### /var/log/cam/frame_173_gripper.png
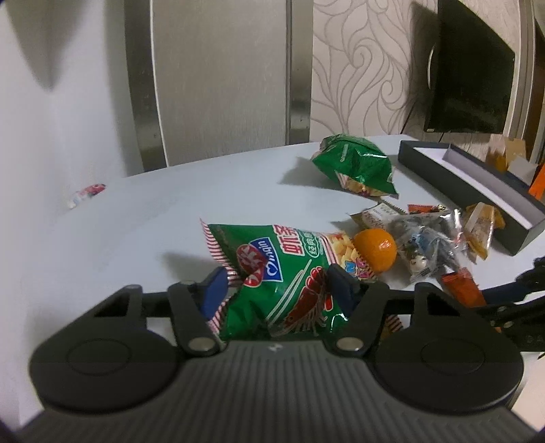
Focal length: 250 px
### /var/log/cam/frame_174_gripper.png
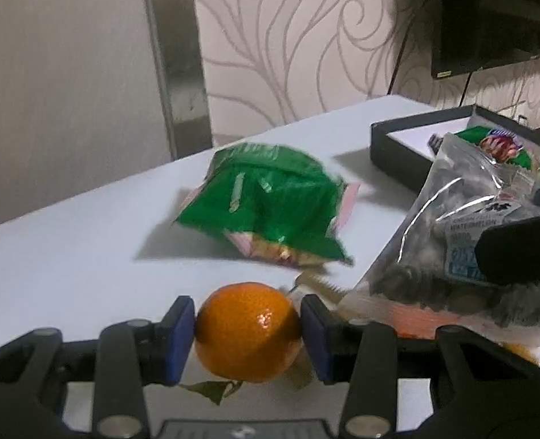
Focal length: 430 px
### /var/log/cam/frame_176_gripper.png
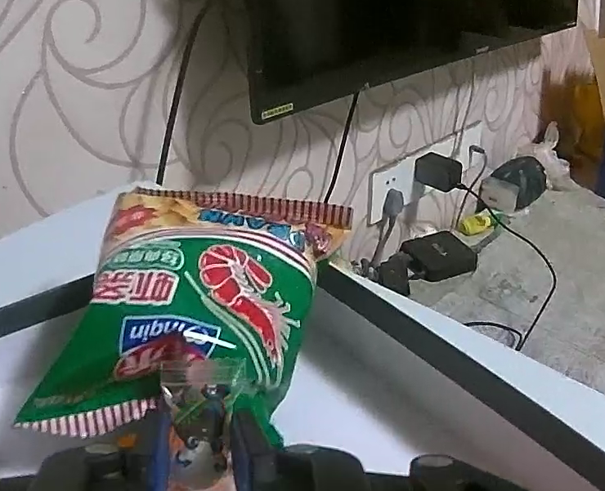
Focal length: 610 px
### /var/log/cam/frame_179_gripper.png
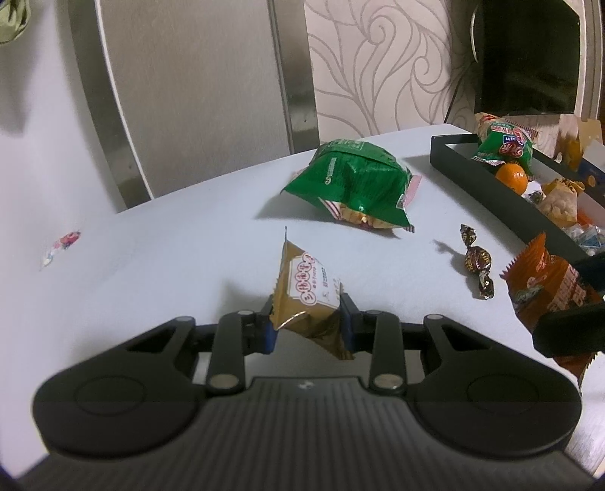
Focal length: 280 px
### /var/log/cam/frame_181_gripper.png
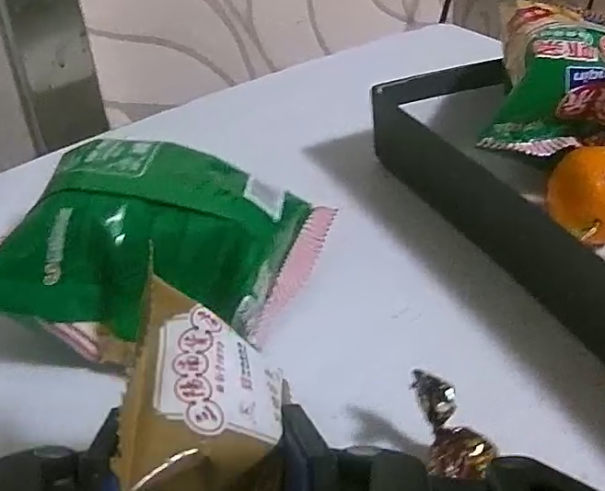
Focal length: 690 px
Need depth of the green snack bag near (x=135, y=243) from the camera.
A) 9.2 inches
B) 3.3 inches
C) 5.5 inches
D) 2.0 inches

A

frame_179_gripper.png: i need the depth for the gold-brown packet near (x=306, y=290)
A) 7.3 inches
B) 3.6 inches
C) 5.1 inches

C

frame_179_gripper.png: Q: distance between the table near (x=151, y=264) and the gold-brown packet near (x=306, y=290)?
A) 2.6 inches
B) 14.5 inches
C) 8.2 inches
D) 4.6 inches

C

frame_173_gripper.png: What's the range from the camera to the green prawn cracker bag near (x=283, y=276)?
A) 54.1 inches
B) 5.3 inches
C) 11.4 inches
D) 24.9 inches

B

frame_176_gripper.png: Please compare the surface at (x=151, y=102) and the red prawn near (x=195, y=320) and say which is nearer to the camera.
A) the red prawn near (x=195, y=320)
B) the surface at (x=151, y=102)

A

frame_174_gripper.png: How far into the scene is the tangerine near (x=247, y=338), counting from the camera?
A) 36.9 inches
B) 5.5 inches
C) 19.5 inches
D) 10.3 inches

B

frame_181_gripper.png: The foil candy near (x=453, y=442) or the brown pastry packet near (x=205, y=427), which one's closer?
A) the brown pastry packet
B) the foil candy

A

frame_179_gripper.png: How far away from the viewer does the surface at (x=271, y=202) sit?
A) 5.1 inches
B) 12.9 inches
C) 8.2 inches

B

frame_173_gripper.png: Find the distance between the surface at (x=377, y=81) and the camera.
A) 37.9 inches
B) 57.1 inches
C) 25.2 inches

C

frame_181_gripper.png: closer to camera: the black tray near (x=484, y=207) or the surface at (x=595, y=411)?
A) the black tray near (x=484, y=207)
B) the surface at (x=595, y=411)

B

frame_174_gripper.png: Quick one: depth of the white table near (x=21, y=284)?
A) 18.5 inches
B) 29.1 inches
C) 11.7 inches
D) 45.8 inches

C

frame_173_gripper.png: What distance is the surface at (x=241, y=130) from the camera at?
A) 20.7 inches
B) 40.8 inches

A

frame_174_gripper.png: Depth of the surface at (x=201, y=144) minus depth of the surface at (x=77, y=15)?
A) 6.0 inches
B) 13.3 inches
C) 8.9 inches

A

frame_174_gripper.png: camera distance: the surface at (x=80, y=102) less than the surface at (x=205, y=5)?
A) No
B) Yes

B

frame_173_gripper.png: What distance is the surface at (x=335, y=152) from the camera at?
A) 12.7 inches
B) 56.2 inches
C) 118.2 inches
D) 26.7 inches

A

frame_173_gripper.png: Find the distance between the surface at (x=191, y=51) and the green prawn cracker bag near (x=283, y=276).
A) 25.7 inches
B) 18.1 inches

B

